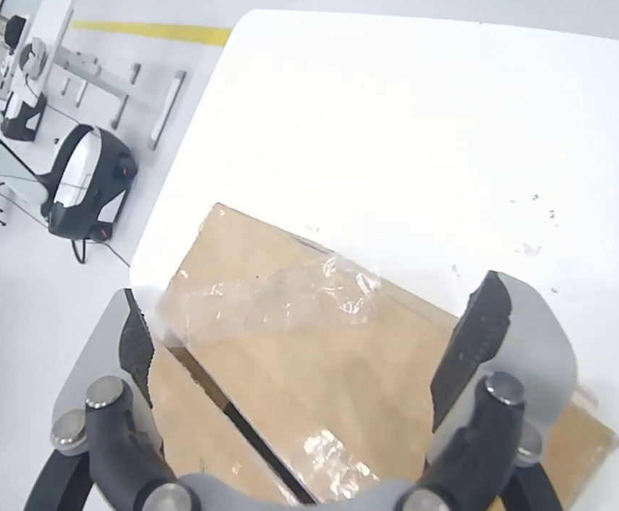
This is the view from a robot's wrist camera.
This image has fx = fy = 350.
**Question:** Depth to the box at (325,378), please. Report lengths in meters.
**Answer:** Close to 0.204 m.

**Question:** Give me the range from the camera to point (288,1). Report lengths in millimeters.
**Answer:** 1559 mm from the camera.

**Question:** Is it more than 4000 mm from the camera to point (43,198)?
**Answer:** no

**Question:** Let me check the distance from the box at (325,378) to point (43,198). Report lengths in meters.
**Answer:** It's about 2.445 m.

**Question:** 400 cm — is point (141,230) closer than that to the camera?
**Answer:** yes

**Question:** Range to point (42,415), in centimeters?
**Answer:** Estimated at 241.6 cm.

